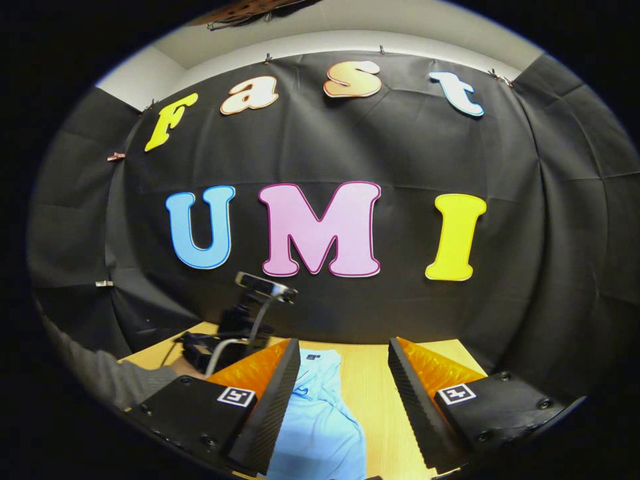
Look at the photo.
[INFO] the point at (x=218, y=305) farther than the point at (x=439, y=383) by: 66.0 cm.
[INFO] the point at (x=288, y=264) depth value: 65.6 cm.
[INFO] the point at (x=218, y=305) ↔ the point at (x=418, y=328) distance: 75.4 cm.
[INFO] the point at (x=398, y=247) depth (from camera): 60.1 cm.
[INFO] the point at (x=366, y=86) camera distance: 56.8 cm.
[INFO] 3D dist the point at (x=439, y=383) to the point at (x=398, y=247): 56.5 cm.
